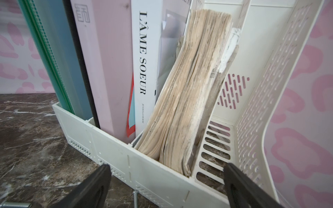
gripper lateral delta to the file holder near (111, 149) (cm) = left by 7
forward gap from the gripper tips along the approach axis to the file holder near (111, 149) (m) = 0.06
